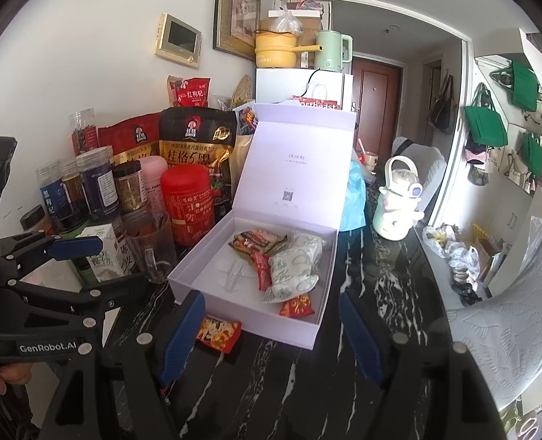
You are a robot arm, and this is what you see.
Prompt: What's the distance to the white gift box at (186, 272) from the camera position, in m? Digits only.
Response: 0.336

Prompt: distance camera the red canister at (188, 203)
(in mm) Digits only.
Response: 390

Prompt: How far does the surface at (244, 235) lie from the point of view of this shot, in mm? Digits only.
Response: 415

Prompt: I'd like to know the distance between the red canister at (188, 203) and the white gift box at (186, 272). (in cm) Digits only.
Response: 12.8

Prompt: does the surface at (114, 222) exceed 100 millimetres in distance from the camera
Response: yes

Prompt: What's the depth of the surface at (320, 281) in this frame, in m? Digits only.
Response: 0.354

